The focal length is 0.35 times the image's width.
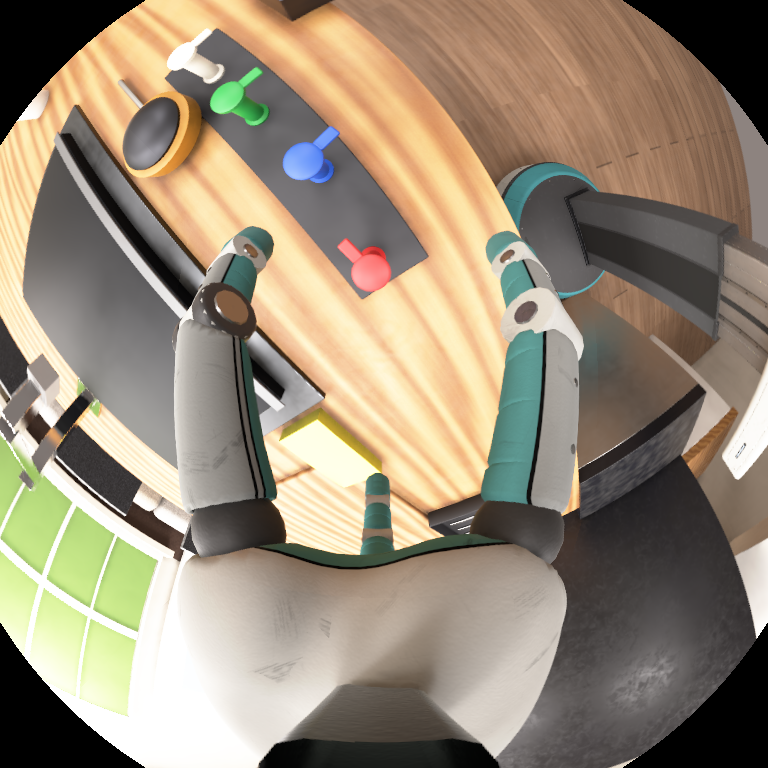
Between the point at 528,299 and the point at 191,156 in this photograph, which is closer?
the point at 528,299

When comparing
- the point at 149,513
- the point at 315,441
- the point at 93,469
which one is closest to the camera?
the point at 315,441

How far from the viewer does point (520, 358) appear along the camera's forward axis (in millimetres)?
54

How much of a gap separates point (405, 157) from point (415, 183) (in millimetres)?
34

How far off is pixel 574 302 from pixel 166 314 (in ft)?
5.228

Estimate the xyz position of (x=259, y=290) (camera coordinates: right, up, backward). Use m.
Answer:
(-0.165, 0.124, -0.320)

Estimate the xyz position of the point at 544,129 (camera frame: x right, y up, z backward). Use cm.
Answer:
(72.2, 114.6, -68.2)

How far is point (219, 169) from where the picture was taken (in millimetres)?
216

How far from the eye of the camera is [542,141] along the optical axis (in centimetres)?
72.3

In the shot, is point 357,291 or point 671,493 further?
point 671,493

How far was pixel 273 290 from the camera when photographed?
1.054ft

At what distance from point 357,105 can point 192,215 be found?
0.245 meters

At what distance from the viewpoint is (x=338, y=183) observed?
0.242 meters

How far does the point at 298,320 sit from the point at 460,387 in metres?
0.264

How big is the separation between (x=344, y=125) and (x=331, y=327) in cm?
26.1

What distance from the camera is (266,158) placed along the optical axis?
21.4 centimetres

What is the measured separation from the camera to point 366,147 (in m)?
0.220

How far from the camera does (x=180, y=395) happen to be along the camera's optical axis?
0.143 feet

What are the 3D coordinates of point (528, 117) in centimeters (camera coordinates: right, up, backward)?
(63.7, 117.5, -65.8)

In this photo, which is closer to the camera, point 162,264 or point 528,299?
point 528,299

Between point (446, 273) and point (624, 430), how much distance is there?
0.825 meters

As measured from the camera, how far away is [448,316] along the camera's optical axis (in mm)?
349

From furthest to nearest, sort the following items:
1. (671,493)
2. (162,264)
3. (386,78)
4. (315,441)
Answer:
(671,493), (315,441), (162,264), (386,78)
